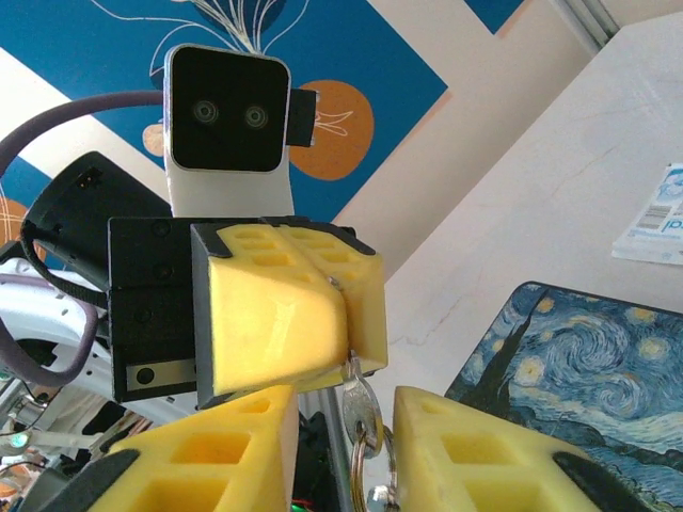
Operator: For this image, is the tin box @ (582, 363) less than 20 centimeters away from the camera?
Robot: no
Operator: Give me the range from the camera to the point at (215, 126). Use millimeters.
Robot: 154 millimeters
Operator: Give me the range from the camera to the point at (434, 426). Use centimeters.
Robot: 7.2 centimeters
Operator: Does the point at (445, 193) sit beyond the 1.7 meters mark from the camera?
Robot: no
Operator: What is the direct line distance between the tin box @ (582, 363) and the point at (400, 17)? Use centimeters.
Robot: 60.0 centimeters
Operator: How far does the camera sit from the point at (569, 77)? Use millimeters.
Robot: 727 millimeters
